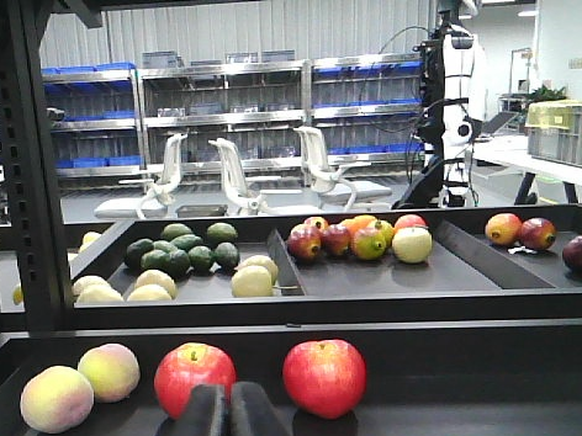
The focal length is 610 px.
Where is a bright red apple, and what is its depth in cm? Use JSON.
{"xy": [336, 237], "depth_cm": 140.5}
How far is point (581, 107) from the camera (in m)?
2.169
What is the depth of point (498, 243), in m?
1.439
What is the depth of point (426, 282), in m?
1.218
